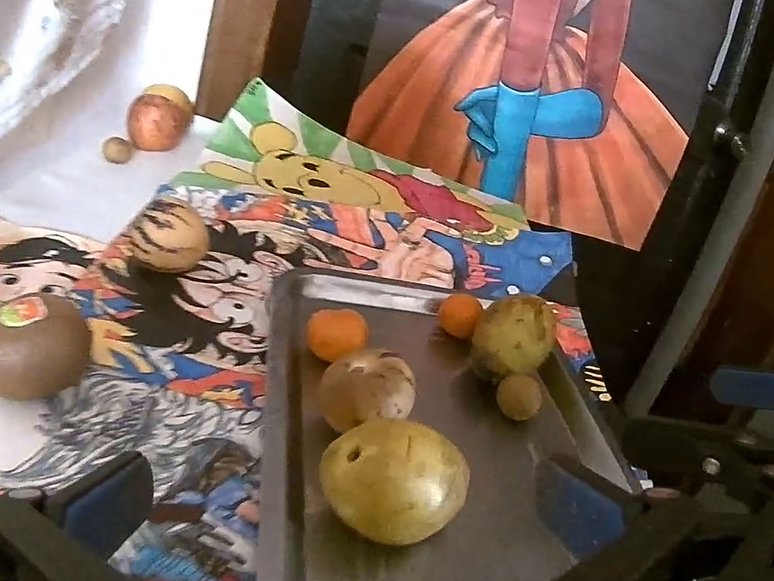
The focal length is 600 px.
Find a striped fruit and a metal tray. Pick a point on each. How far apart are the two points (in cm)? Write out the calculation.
Striped fruit: at (168, 236), depth ≈ 37.6 cm
Metal tray: at (286, 399), depth ≈ 30.0 cm
Difference in the image plane ≈ 12.5 cm
Depth difference = 37.6 - 30.0 = 7.6 cm
Total distance = √(difference in the image plane² + depth difference²) = √(12.5² + 7.6²) = 14.6 cm
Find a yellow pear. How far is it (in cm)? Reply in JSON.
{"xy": [395, 481], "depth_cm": 22.7}
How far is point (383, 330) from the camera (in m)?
0.403
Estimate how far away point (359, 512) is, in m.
0.230
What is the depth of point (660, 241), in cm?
103.0
